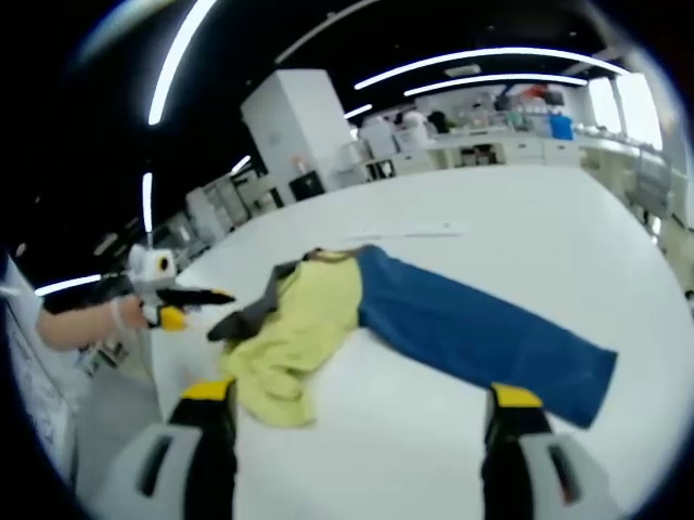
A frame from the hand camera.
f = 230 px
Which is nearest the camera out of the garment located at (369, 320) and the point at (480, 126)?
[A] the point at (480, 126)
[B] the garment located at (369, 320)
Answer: [B] the garment located at (369, 320)
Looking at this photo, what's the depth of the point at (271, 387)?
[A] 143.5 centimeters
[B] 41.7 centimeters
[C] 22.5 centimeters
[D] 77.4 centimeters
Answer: [C] 22.5 centimeters
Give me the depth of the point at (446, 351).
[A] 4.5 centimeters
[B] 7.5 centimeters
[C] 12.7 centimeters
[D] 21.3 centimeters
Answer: [D] 21.3 centimeters
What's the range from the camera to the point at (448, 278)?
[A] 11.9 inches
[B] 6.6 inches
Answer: [A] 11.9 inches
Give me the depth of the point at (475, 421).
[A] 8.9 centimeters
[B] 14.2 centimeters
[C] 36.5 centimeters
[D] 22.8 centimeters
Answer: [B] 14.2 centimeters
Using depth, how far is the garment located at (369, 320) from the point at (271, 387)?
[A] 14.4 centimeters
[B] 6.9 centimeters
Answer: [A] 14.4 centimeters
